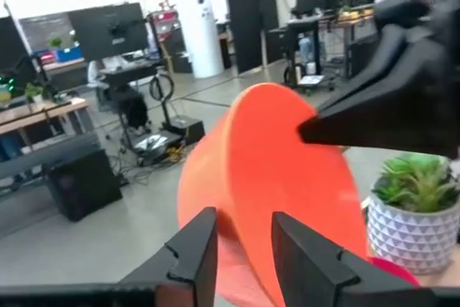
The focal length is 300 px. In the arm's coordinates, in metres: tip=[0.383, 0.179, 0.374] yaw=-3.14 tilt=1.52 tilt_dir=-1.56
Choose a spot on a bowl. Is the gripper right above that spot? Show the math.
Bowl: at (272, 187)
Going straight down, the gripper lands at: (247, 223)
Offset right in the picture ≈ 0.020 m
Offset up in the picture ≈ 0.077 m
Picture right, in the arm's axes = (cos(yaw), sin(yaw)) = (cos(-3.14), sin(-3.14)) = (-1.000, -0.002)
Picture up, in the arm's axes = (-sin(yaw), cos(yaw)) = (0.002, -1.000)
Move = offset right · picture right + offset up · picture up = 0.020 · (-1.000, -0.002) + 0.077 · (0.002, -1.000) = (-0.020, -0.077) m
New position = tip + move = (0.383, 0.179) + (-0.020, -0.077) = (0.363, 0.102) m
Distance to move = √((-0.020)² + (-0.077)²) = 0.080 m
Lined up (within 0.02 m)? 0.080 ≥ 0.02, so no
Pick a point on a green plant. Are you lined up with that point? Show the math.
Green plant: at (415, 214)
Going straight down, the gripper lands at: (247, 223)
Offset right in the picture ≈ 0.253 m
Offset up in the picture ≈ 0.288 m
Picture right, in the arm's axes = (cos(yaw), sin(yaw)) = (cos(-3.14), sin(-3.14)) = (-1.000, -0.002)
Picture up, in the arm's axes = (-sin(yaw), cos(yaw)) = (0.002, -1.000)
Move = offset right · picture right + offset up · picture up = 0.253 · (-1.000, -0.002) + 0.288 · (0.002, -1.000) = (-0.252, -0.289) m
New position = tip + move = (0.383, 0.179) + (-0.252, -0.289) = (0.131, -0.110) m
Distance to move = √((-0.252)² + (-0.289)²) = 0.383 m
Lined up (within 0.02 m)? 0.383 ≥ 0.02, so no
